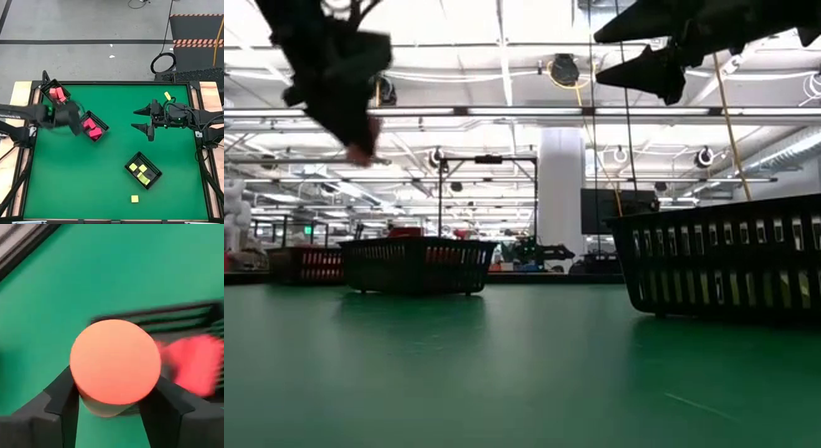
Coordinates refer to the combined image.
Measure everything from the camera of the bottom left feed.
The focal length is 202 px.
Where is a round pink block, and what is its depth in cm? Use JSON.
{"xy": [116, 362], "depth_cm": 7.0}
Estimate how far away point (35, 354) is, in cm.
29.6
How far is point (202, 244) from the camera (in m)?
0.303
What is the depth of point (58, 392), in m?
0.071
